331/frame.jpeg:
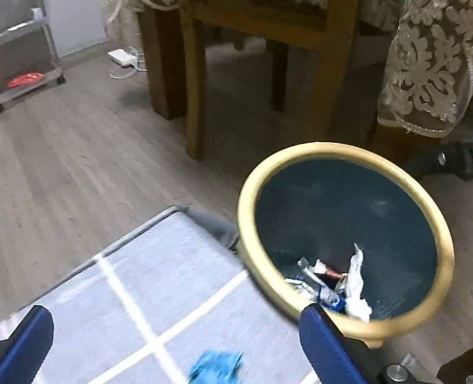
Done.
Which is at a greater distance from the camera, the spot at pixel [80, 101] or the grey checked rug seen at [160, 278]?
spot at pixel [80, 101]

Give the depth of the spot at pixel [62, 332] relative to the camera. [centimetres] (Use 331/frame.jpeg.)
24.2

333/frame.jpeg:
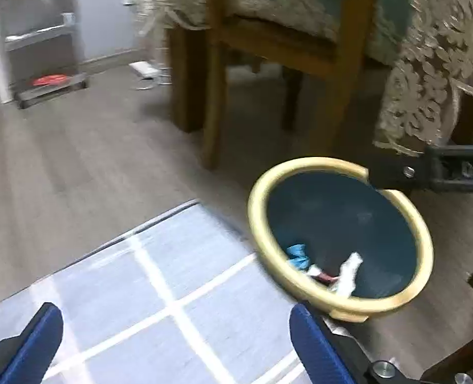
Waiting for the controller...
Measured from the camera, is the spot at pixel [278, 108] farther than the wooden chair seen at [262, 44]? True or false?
true

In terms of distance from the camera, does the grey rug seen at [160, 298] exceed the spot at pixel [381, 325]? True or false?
false

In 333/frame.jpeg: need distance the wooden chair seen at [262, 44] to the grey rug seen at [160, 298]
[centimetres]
49.4

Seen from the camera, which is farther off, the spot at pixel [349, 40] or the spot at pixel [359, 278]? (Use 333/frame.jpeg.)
spot at pixel [359, 278]

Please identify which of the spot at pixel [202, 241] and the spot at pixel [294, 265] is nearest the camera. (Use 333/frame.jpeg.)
spot at pixel [202, 241]

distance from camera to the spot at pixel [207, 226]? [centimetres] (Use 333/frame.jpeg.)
39.5

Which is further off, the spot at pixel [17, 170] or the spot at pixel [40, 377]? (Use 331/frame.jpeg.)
spot at pixel [17, 170]

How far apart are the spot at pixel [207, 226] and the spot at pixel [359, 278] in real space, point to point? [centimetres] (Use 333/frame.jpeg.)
31.2

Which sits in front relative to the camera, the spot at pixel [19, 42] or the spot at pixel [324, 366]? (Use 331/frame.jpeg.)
spot at pixel [324, 366]

